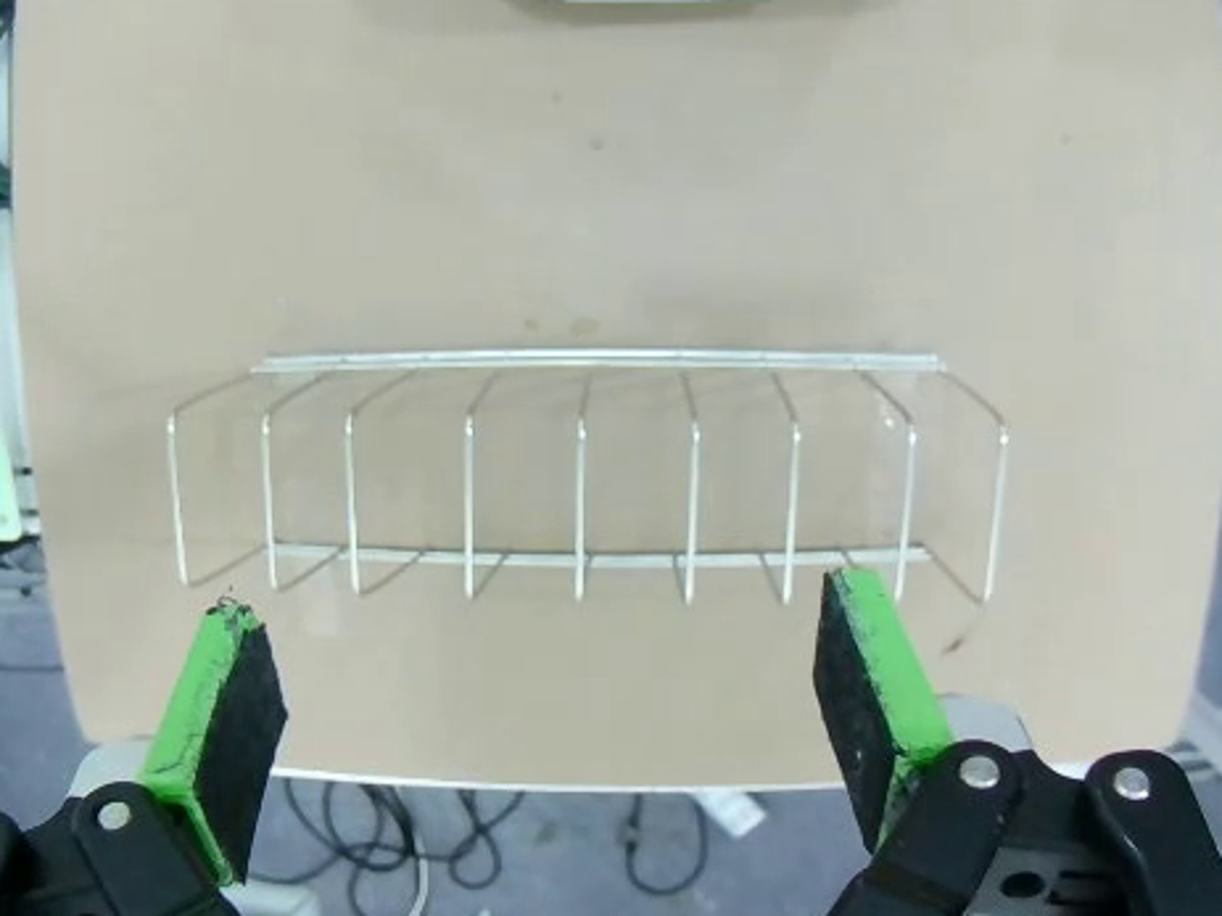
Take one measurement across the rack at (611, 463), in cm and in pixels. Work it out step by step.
Physical size ~ 10.9 cm
Edge pixels: (586, 593), (589, 351)
Apparent size = sqrt((589 - 586)**2 + (593 - 351)**2) = 242 px
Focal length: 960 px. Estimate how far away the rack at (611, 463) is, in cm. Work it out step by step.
Depth = focal length * physical size / apparent size = 960 * 10.9 / 242 = 43.2 cm
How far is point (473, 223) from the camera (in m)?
0.406
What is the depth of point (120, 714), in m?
0.459
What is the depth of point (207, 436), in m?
0.430
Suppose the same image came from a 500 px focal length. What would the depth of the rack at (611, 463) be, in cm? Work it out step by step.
Depth = focal length * physical size / apparent size = 500 * 10.9 / 242 = 22.5 cm
